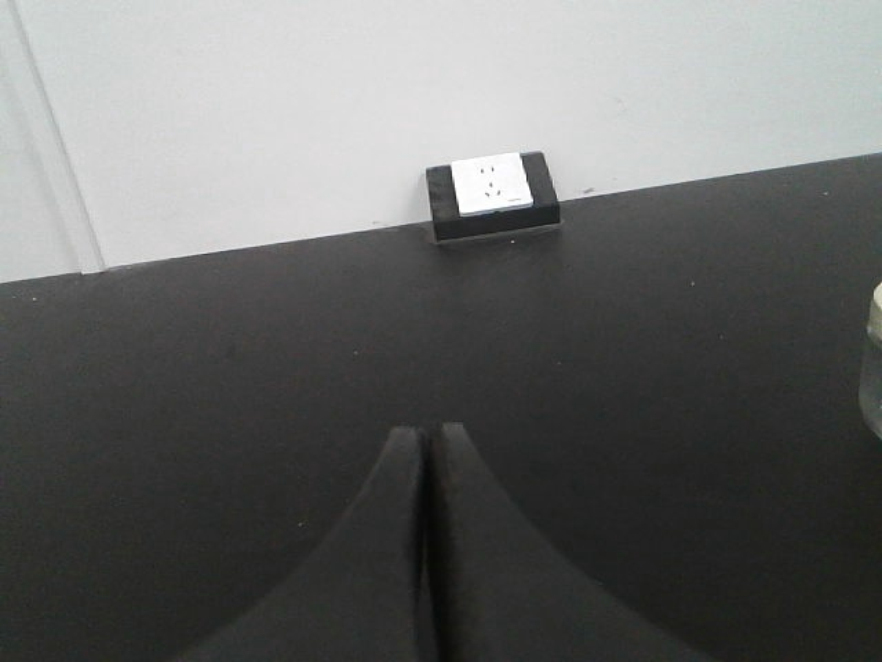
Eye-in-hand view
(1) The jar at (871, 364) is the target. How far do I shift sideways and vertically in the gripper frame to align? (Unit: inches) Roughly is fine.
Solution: 10 inches to the right / 4 inches down.
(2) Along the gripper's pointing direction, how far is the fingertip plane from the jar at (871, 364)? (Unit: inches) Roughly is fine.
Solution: 9 inches.
